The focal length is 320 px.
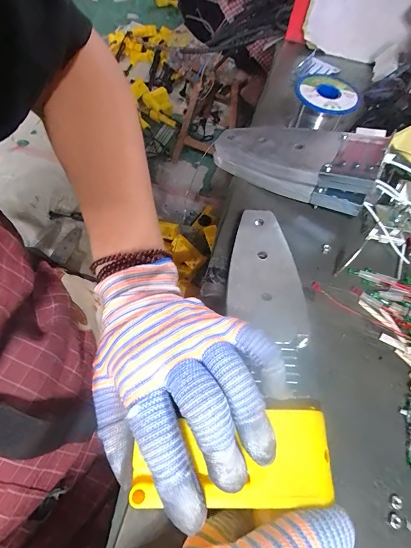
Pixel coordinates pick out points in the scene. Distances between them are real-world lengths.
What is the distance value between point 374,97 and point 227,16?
2.041ft

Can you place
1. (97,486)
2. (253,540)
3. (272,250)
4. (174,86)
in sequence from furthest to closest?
(174,86), (97,486), (272,250), (253,540)

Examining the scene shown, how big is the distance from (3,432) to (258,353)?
0.19 metres

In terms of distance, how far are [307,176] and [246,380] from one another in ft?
0.66

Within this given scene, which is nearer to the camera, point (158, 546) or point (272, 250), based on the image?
point (158, 546)

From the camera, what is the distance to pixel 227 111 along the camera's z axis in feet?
5.07

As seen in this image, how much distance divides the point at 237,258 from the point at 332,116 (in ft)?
0.61

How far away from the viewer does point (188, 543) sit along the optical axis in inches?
6.60

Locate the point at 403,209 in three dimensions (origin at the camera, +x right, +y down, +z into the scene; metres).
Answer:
(0.184, -0.060, 0.294)

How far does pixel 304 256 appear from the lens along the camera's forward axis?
30.2cm

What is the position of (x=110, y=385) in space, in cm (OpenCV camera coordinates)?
(-5.9, 7.0, 19.7)

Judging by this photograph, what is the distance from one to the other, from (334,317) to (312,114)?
0.680 ft

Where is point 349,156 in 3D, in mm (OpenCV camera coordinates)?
(128, -104, 281)

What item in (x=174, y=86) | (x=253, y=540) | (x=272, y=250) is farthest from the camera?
(x=174, y=86)

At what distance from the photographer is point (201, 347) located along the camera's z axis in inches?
7.00

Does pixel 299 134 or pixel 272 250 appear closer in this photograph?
pixel 272 250

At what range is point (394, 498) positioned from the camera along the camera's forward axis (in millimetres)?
211

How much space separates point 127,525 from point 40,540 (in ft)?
0.46

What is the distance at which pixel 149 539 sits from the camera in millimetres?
194

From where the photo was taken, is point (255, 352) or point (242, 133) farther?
point (242, 133)

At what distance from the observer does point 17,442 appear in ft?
0.75

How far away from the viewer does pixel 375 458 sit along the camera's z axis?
0.22 metres

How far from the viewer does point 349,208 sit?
0.30 m
